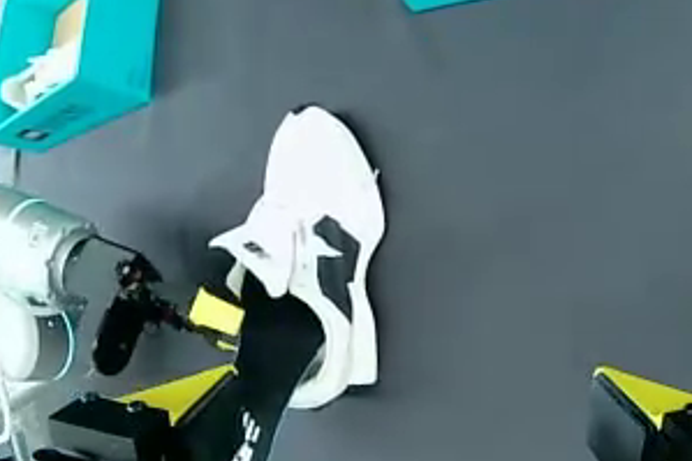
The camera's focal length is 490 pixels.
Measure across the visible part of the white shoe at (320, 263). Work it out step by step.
Actual size ≈ 24.2 cm
Edge pixels: (268, 158), (376, 377)
Apparent size = √((376 - 268)² + (377 - 158)²) = 244 px
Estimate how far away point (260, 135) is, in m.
0.538
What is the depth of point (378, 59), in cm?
49.7
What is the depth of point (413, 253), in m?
0.470
